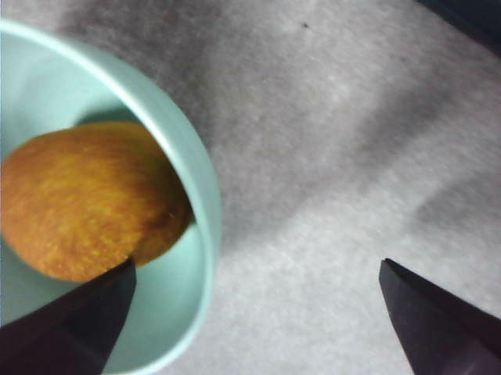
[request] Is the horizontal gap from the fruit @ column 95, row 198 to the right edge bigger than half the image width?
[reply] Yes.
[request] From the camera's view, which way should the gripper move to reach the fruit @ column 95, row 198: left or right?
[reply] Left.
